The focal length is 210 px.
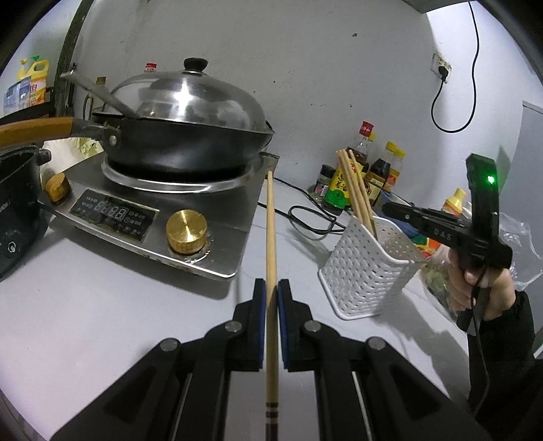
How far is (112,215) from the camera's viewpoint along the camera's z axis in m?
0.188

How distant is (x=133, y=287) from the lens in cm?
20.4

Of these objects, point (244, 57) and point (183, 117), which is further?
point (244, 57)

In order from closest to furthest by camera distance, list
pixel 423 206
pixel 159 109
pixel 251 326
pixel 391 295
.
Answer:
pixel 251 326 < pixel 159 109 < pixel 391 295 < pixel 423 206

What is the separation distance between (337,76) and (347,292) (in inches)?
22.11

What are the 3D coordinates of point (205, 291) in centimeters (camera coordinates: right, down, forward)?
(-7.7, 7.3, 23.7)

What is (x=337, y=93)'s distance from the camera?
47.5cm

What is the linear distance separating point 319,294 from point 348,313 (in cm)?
5.4

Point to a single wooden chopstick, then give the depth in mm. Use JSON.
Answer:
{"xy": [270, 221], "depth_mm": 168}

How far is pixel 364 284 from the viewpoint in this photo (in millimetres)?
225

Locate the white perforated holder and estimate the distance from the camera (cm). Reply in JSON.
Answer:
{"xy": [367, 268], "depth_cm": 22.4}

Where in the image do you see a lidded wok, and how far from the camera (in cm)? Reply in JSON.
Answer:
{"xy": [190, 136], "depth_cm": 19.6}

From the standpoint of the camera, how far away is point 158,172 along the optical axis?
23.0 centimetres

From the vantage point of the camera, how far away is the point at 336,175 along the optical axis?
1.658ft

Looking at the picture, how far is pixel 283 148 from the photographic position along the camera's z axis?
1.892ft

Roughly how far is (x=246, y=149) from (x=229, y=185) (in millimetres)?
58

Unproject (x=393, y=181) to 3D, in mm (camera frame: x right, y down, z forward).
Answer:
(391, -157, 556)

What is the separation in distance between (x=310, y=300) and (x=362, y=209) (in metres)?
0.142

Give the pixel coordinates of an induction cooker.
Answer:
(204, 217)

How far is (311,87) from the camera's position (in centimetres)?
47.2

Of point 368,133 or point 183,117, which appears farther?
point 368,133
